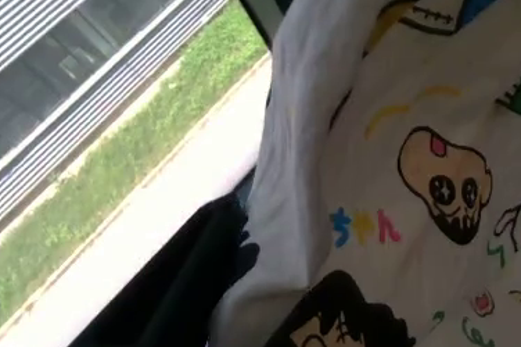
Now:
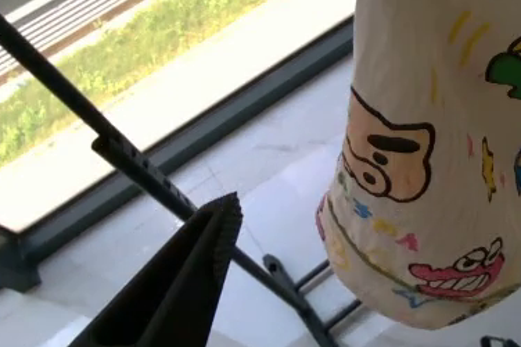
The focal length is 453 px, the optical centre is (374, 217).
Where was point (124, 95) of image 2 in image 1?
[92, 238]
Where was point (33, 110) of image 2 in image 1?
[5, 278]
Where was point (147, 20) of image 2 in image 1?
[99, 160]
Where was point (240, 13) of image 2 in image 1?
[187, 128]
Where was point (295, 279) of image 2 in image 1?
out of view
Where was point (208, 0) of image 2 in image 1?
[154, 126]
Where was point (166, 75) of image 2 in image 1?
[130, 206]
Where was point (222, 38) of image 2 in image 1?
[176, 156]
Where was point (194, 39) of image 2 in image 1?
[149, 165]
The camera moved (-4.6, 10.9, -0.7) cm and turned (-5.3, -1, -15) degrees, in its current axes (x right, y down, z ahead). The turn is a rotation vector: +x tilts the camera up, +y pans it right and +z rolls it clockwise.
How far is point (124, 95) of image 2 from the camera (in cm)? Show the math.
Match in image 1: (92, 238)
Lens distortion: small
Without the rotation = (92, 238) rotated by (5.3, 1, 15) degrees = (110, 124)
Parallax in y = 124 − 95 = 29 px
Pixels from centre = 124 − 217 = -93 px
Depth = (focal length × move down − pixels from centre × move ahead) / parallax = (453 × 10.9 − (-93) × (-0.7)) / 29 = (4937.7 − 65.1) / 29 = 4872.6 / 29 = 168.0 cm
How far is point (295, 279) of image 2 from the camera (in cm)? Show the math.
Match in image 1: out of view, so can't triangulate
Depth ≈ 95.9 cm
